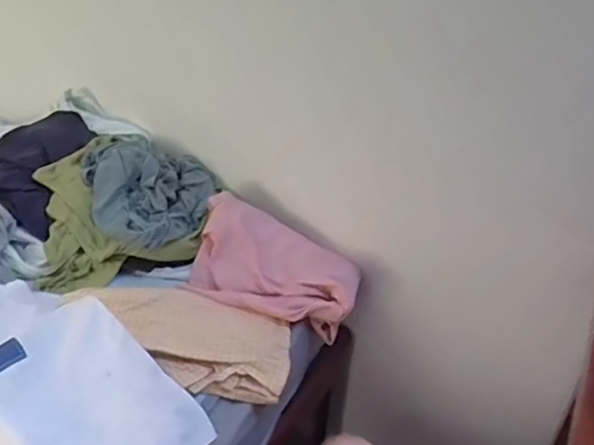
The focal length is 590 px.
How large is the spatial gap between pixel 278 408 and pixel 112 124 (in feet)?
2.05

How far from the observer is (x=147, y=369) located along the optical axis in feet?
2.20

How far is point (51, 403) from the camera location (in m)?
0.61

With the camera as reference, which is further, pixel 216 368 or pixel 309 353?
pixel 309 353

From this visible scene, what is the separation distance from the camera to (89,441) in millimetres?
597

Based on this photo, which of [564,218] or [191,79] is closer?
[564,218]

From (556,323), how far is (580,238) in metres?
0.20

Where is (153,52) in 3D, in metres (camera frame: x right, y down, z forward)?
(-0.324, -0.383, 1.320)

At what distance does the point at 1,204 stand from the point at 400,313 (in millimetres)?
696

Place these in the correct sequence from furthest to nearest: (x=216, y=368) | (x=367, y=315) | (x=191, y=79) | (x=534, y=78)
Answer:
(x=191, y=79), (x=367, y=315), (x=216, y=368), (x=534, y=78)

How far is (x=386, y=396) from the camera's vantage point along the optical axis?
1.24 meters

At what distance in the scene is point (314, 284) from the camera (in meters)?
0.88

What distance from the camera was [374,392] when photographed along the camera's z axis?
4.083 ft

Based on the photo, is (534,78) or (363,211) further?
(363,211)

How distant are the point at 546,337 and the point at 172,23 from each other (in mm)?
950

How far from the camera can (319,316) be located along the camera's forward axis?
2.802 feet

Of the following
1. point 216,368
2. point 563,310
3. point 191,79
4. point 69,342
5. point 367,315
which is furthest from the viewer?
point 191,79

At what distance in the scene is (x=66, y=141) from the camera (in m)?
1.03

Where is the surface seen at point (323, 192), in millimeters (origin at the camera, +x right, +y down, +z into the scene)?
(42, -48, 927)

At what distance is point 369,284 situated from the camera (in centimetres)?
107.0

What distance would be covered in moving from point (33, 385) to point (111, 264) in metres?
0.30

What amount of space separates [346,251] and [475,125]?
20.78 inches

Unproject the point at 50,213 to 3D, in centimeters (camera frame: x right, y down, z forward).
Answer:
(-39.5, -1.5, 94.0)
